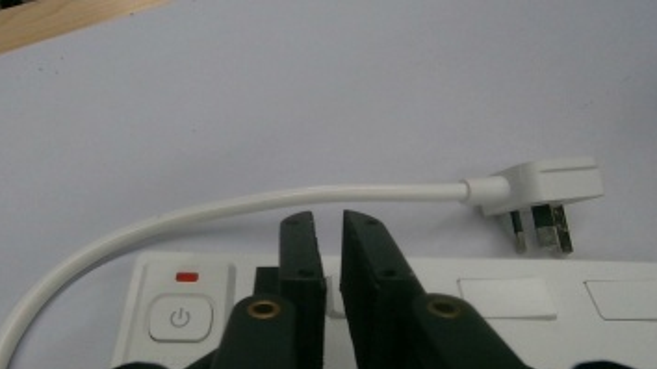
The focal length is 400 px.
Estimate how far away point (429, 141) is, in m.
0.21
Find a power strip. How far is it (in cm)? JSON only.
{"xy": [574, 310], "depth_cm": 12.8}
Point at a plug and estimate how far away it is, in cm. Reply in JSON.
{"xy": [555, 182], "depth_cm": 14.9}
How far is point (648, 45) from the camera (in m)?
0.28
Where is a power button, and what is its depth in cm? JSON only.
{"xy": [180, 312], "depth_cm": 11.8}
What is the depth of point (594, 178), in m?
0.15
